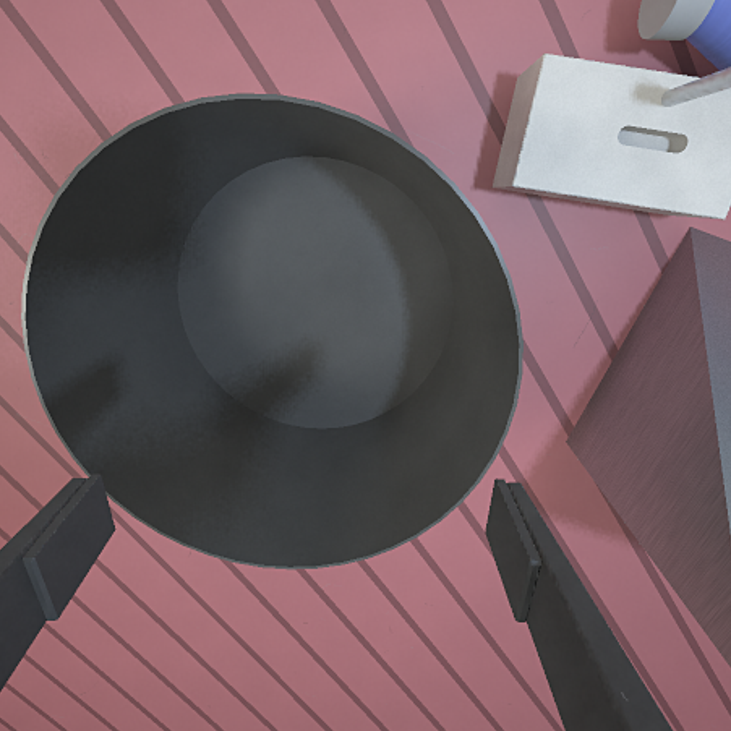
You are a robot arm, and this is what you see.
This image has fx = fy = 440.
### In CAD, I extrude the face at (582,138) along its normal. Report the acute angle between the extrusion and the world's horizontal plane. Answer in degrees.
90°

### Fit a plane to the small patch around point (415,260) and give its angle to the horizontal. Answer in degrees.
0°

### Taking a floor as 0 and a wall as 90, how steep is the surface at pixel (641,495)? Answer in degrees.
90°

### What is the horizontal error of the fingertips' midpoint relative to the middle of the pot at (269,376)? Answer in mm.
22mm

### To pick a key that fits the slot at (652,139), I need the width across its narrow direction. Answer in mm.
7mm

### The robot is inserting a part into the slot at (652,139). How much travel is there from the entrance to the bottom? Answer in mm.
10mm

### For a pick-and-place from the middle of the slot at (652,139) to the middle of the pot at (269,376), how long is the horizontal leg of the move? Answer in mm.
163mm

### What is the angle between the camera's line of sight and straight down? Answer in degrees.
21°

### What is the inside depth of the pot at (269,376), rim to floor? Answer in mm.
98mm

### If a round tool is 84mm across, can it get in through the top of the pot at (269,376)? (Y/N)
Y

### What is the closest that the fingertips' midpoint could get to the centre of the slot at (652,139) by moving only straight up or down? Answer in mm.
145mm

